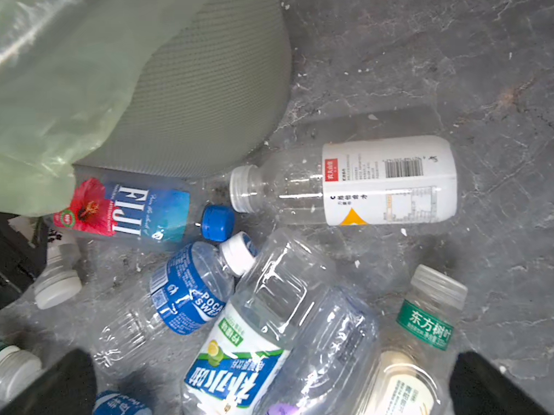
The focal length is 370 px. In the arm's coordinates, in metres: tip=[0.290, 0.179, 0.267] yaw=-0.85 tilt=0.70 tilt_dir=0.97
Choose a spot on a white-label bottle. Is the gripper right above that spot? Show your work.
White-label bottle: at (386, 180)
Going straight down, the gripper lands at: (336, 275)
Error right in the picture ≈ 0.044 m
Error up in the picture ≈ 0.072 m
Picture right, in the arm's axes = (cos(yaw), sin(yaw)) = (cos(-0.85), sin(-0.85)) = (0.660, -0.751)
Picture up, in the arm's axes = (-sin(yaw), cos(yaw)) = (0.751, 0.660)
Move = error right * picture right + error up * picture up = 0.044 * (0.660, -0.751) + 0.072 * (0.751, 0.660) = (0.083, 0.014) m
New position = tip + move = (0.290, 0.179) + (0.083, 0.014) = (0.373, 0.193) m
Distance to move = sqrt(0.083^2 + 0.014^2) = 0.084 m
Lined up (within 0.02 m)? 0.084 >= 0.02, so no
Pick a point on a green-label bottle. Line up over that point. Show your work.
Green-label bottle: at (426, 323)
Going straight down, the gripper lands at: (336, 275)
Error right in the picture ≈ 0.072 m
Error up in the picture ≈ -0.030 m
Picture right, in the arm's axes = (cos(yaw), sin(yaw)) = (cos(-0.85), sin(-0.85)) = (0.660, -0.751)
Picture up, in the arm's axes = (-sin(yaw), cos(yaw)) = (0.751, 0.660)
Move = error right * picture right + error up * picture up = 0.072 * (0.660, -0.751) + (-0.030) * (0.751, 0.660) = (0.025, -0.074) m
New position = tip + move = (0.290, 0.179) + (0.025, -0.074) = (0.315, 0.105) m
Distance to move = sqrt(0.025^2 + (-0.074)^2) = 0.078 m
Already lined up (within 0.02 m)? 0.078 >= 0.02, so no
